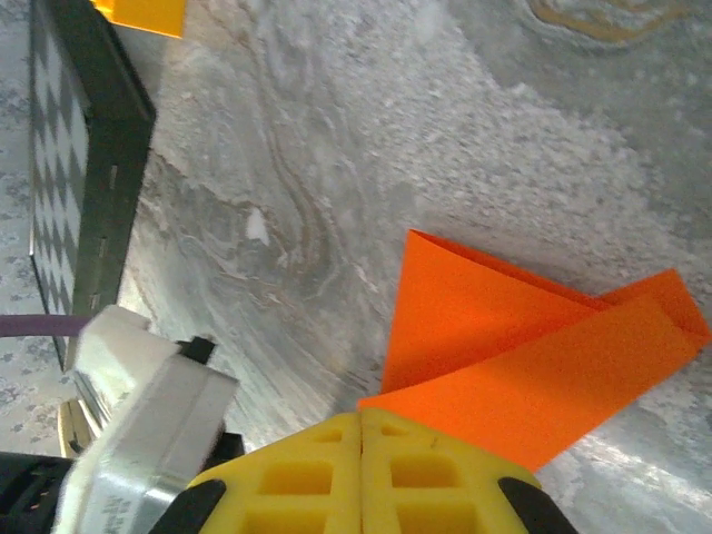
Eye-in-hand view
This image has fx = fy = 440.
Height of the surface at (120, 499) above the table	3.6 in.
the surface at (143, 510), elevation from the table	3.4 in.
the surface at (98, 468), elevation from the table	3.8 in.
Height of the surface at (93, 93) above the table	1.4 in.
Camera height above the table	4.5 in.
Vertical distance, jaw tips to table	2.2 in.
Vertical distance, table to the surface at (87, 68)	1.2 in.
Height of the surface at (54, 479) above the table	3.8 in.
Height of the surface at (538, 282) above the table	0.0 in.
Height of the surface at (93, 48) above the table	0.9 in.
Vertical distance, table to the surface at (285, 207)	0.0 in.
